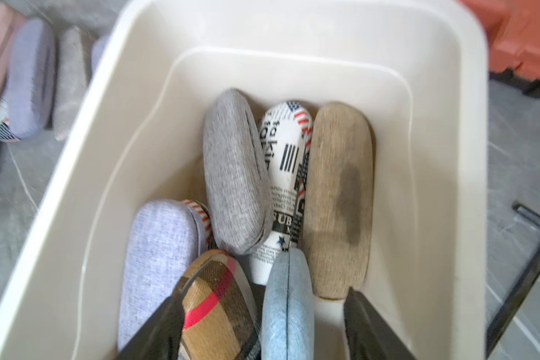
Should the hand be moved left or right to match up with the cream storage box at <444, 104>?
Looks like right.
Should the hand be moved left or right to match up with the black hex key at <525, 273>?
Looks like right.
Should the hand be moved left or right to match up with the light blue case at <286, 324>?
Looks like right.
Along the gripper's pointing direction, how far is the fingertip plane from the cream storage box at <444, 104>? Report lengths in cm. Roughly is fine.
That'd be 8 cm.
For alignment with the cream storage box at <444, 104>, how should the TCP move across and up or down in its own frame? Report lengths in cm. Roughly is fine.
Shift 11 cm right and 5 cm up.
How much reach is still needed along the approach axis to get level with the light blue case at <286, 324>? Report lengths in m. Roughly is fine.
Still 0.03 m.
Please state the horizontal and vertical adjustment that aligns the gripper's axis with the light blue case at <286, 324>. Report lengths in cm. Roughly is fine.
Shift 2 cm right and 6 cm down.
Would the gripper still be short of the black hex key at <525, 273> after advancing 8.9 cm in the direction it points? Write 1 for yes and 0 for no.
1
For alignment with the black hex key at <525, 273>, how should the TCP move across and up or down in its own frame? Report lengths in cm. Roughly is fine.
It's 26 cm right and 11 cm down in the gripper's frame.
